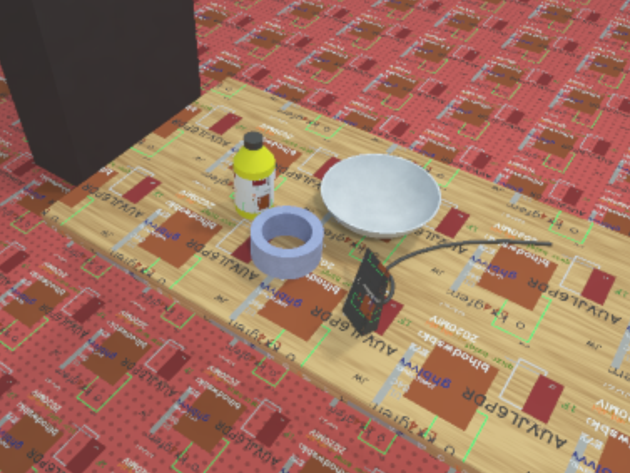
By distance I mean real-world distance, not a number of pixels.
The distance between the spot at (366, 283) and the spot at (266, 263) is 16.4 cm.
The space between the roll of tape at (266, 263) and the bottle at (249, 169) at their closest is 3.0 cm.
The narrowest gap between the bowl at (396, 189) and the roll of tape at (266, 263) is 2.4 cm.
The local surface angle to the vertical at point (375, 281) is 12 degrees.
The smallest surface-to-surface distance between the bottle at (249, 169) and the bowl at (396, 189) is 7.4 cm.
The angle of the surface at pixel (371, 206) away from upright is 90 degrees.
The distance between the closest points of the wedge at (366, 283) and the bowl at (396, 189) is 10.0 cm.
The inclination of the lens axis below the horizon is 45 degrees.
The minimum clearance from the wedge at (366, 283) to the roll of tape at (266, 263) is 8.2 cm.
